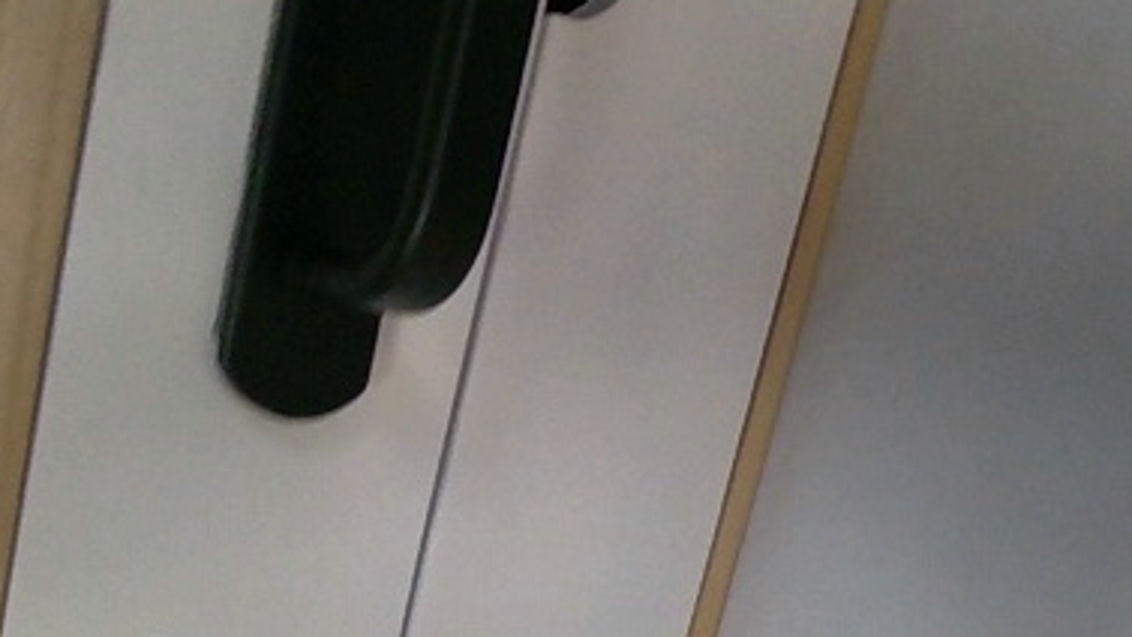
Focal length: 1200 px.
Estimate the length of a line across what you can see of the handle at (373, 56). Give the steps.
Real size ~ 3.7 cm
Edge pixels: (275, 35), (522, 88)
Size in the image = sqrt((522 - 275)**2 + (88 - 35)**2) = 253 px
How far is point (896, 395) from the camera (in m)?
0.295
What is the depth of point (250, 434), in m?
0.194
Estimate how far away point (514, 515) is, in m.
0.248
